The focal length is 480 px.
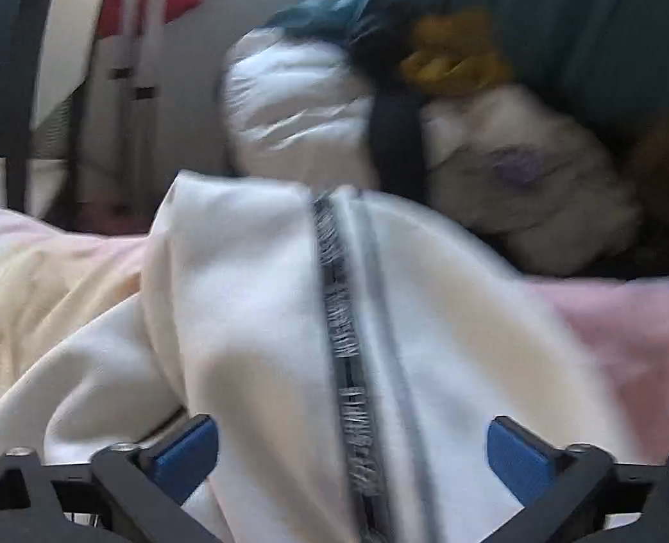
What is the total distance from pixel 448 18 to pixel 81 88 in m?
0.731

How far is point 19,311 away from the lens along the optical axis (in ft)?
0.664

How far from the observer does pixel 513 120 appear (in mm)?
758

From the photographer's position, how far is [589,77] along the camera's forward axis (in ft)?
3.933

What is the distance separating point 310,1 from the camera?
91.6 centimetres

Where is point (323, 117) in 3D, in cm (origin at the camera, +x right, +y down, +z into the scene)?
(-1.8, -24.2, 72.7)

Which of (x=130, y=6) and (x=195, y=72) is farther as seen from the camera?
(x=195, y=72)

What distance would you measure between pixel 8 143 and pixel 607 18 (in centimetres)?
144.2

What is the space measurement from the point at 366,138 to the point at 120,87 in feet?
1.808

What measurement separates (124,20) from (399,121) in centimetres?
59.2

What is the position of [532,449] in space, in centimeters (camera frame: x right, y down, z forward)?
(4.9, 4.3, 10.5)

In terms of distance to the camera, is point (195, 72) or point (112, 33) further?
point (195, 72)

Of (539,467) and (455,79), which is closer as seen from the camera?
(539,467)

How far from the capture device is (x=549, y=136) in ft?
2.579

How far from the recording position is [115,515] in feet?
0.243

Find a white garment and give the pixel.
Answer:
(272, 323)

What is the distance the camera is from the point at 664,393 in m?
0.261

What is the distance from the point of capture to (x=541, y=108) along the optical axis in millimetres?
801
